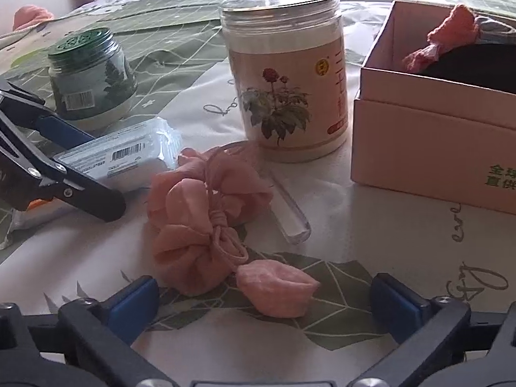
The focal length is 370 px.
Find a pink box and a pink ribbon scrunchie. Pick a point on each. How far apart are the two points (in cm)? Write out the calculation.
Pink box: at (429, 137), depth ≈ 16.7 cm
Pink ribbon scrunchie: at (215, 191), depth ≈ 17.6 cm
Difference across the image ≈ 10.8 cm
Depth difference = 17.6 - 16.7 = 0.9 cm
Straight-line distance = √(difference across the image² + depth difference²) = √(10.8² + 0.9²) = 10.8 cm
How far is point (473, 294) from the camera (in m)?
0.136
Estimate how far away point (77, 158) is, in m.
0.226
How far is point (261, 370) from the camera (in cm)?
12.6
